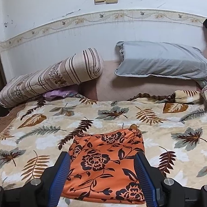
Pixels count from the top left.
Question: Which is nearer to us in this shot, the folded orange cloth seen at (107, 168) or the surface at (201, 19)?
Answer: folded orange cloth seen at (107, 168)

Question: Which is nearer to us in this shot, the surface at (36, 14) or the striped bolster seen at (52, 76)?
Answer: striped bolster seen at (52, 76)

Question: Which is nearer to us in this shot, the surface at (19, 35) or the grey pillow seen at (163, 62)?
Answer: grey pillow seen at (163, 62)

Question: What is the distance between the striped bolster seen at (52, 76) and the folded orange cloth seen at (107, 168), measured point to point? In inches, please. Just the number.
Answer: 22.4

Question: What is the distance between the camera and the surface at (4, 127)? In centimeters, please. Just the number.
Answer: 66.9

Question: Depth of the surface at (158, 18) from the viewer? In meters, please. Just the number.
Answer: 0.868

